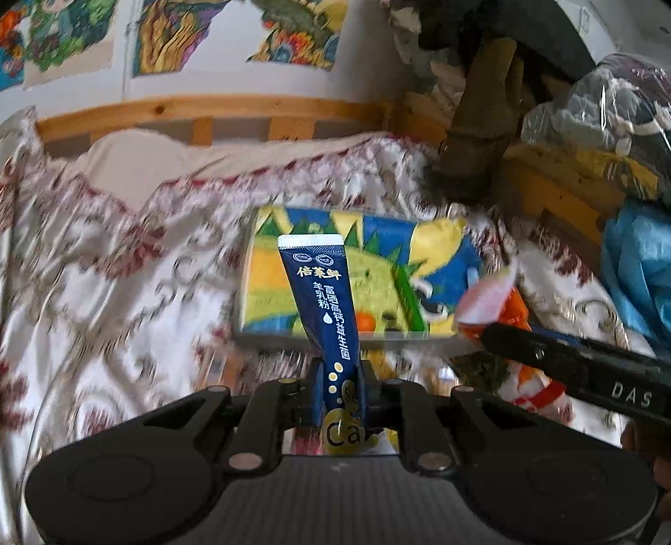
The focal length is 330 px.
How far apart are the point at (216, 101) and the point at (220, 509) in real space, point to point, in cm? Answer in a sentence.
The distance is about 77.9 cm.
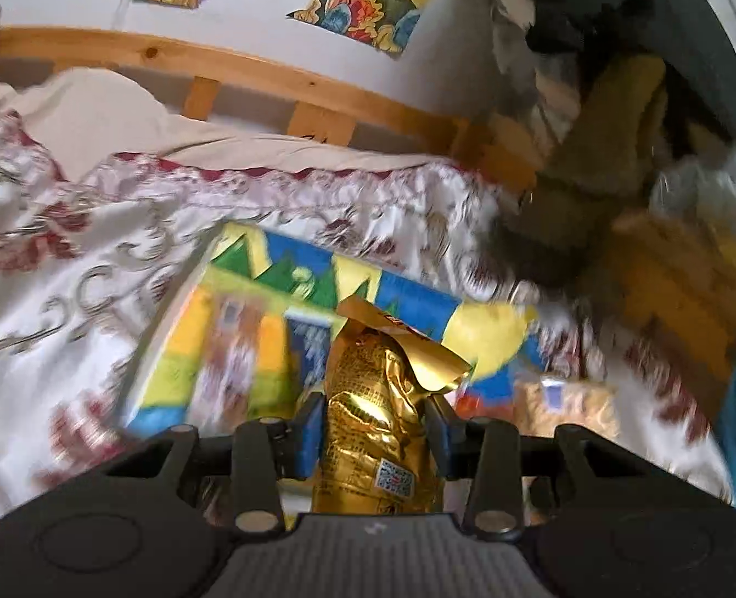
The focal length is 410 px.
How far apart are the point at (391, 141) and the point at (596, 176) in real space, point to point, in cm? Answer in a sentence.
The distance is about 42.9 cm.
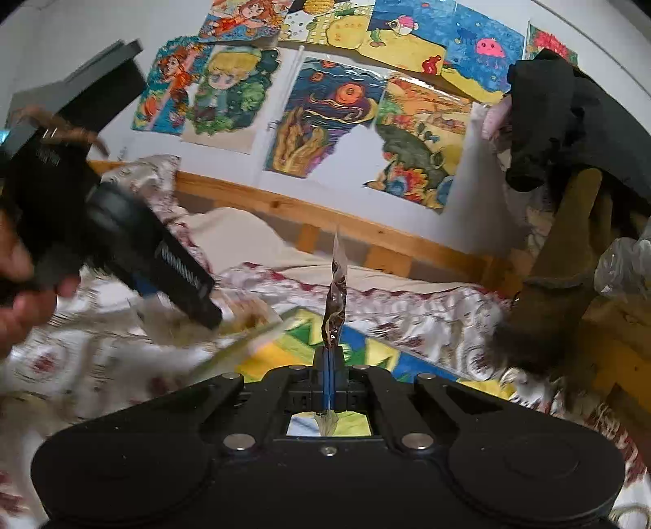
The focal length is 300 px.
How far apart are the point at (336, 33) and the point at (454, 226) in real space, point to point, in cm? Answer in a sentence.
The distance is about 67.4 cm.
